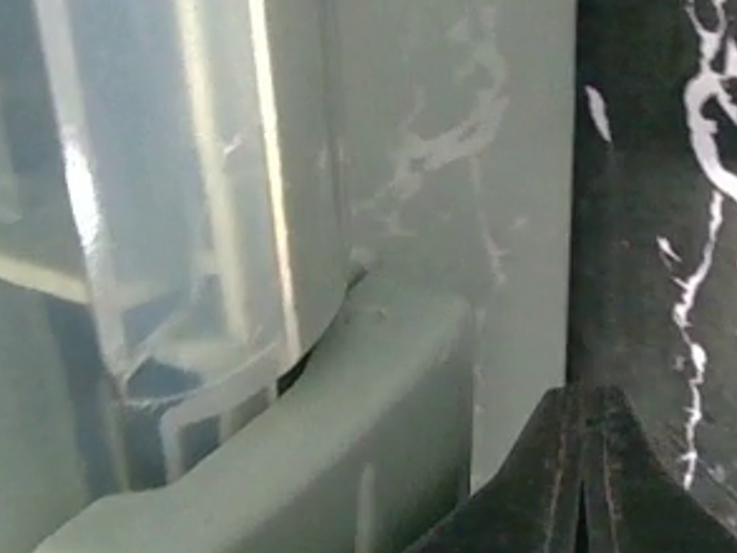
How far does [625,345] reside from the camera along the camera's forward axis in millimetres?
209

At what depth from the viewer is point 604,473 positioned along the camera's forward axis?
0.104 metres

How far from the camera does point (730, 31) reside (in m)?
0.171

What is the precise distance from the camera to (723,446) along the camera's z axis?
0.207m

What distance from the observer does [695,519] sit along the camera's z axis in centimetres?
9.1

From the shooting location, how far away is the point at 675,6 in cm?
17.4

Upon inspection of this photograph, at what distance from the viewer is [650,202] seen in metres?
0.192

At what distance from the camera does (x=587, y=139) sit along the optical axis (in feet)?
0.638

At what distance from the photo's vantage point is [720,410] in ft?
0.669
